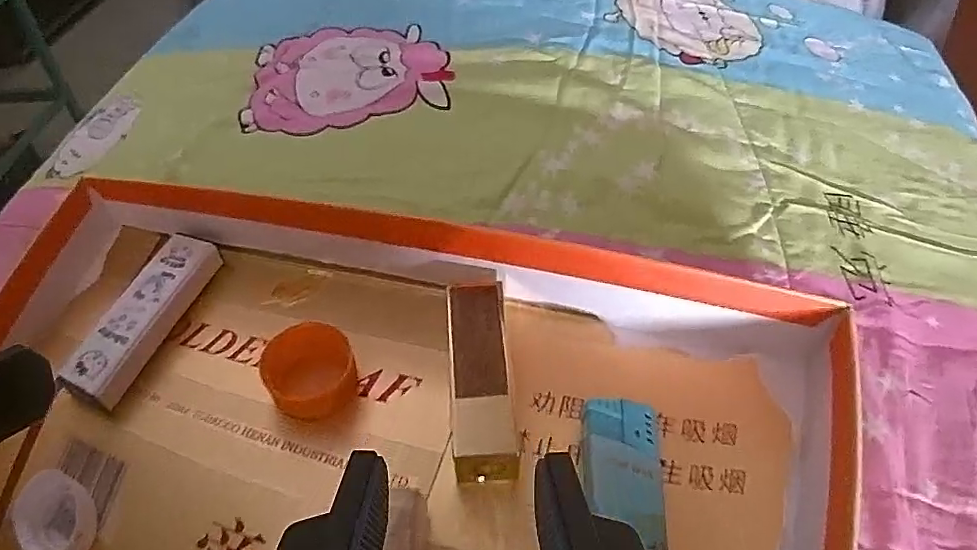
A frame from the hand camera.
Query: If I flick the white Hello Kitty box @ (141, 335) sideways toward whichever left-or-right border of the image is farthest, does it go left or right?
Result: right
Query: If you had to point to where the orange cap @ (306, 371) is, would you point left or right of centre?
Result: left
